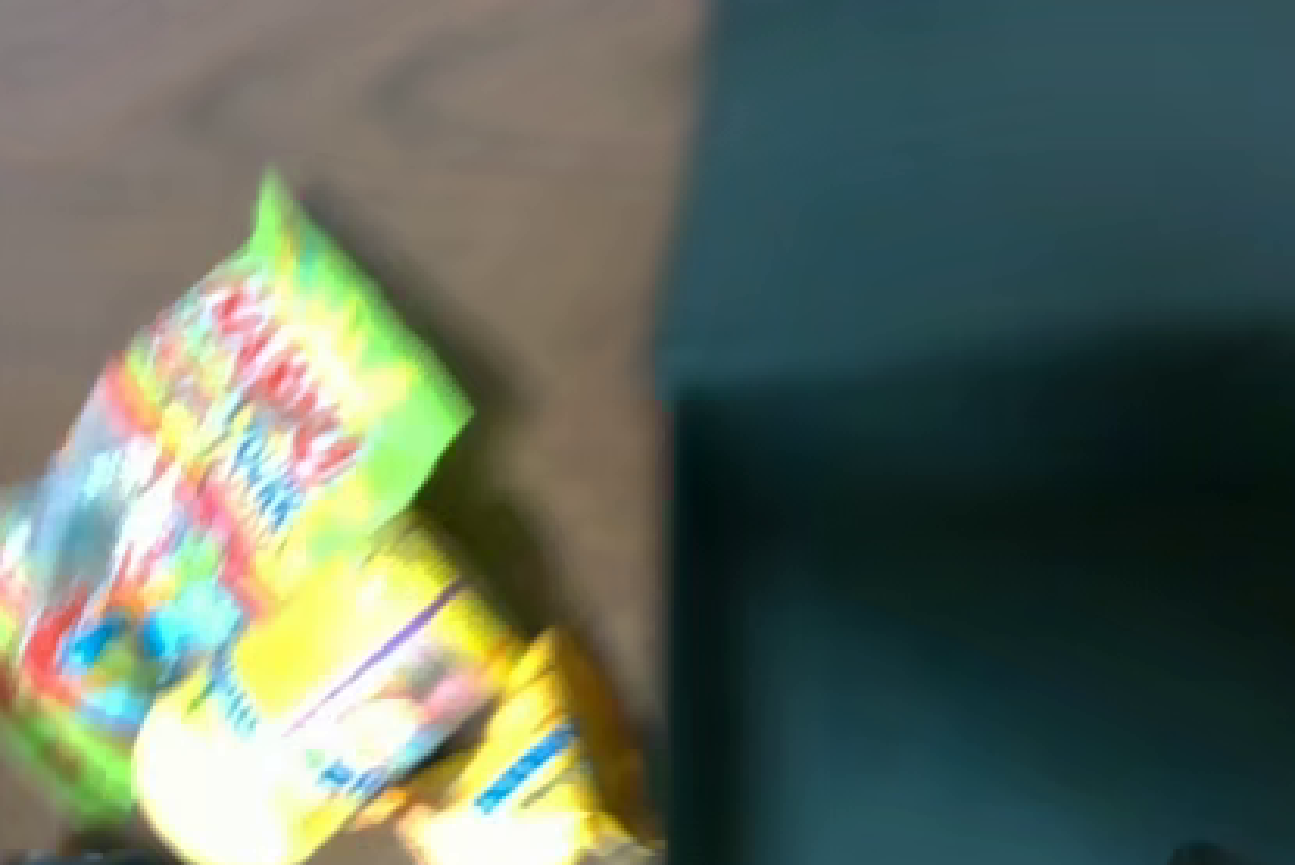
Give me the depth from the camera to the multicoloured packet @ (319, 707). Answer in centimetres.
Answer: About 25 centimetres
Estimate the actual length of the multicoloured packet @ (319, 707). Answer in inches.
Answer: About 4 inches
